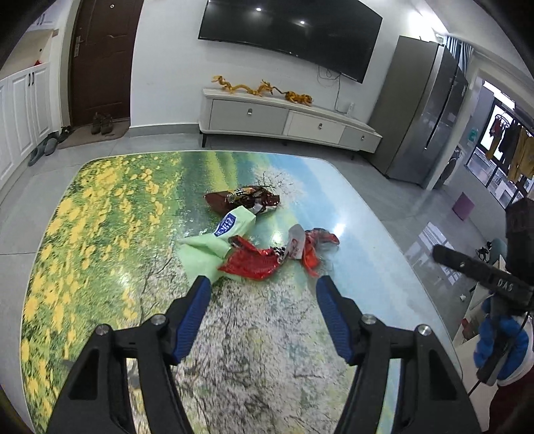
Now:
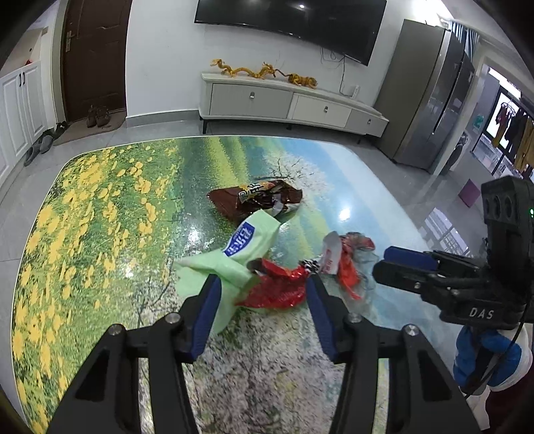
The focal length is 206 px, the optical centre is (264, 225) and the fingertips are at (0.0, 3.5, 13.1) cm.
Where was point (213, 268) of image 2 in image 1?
[204, 243]
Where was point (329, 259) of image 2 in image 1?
[296, 247]
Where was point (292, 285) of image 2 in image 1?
[262, 261]
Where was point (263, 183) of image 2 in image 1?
[246, 189]
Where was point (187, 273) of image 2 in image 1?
[186, 248]
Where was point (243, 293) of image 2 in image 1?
[224, 261]
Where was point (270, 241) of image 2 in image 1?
[247, 228]
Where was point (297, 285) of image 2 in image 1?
[267, 262]
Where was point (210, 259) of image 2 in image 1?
[203, 238]
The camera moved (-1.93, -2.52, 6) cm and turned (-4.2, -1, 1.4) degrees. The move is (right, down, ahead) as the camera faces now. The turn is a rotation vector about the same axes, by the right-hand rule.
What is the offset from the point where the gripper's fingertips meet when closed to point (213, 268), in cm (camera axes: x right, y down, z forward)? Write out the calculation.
Same point in image 1: (204, 243)
Lens distortion: small
With the camera's turn undone = (204, 243) rotated by (4.2, 1, -1.4) degrees = (208, 229)
Parallax in y = 229 - 268 = -39 px
Pixels from centre = 229 - 225 = 4 px
Depth = (focal length * move down - pixels from centre * move ahead) / parallax = (206 * (-2.52) - 4 * 6) / (-39) = (-519.12 - 24) / (-39) = -543.12 / (-39) = 13.9 cm
Right of the camera ≈ -3.6 cm
Down from the camera ≈ 3.0 cm
Offset = (right, down, depth) - fingertips = (-3.6, 3.0, 13.9) - (0.0, 3.5, 13.1) = (-3.6, -0.5, 0.8) cm
Would the fingertips close on that exact spot? maybe
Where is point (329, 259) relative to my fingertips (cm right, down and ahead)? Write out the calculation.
Same point in image 1: (296, 247)
Lens distortion: too large to triangulate
Depth by eye ≈ 18.1 cm
Right of the camera ≈ 6.0 cm
Down from the camera ≈ 3.2 cm
Offset = (right, down, depth) - fingertips = (6.0, 3.2, 18.1) - (0.0, 3.5, 13.1) = (6.0, -0.3, 5.0) cm
Would the fingertips close on that exact spot? no
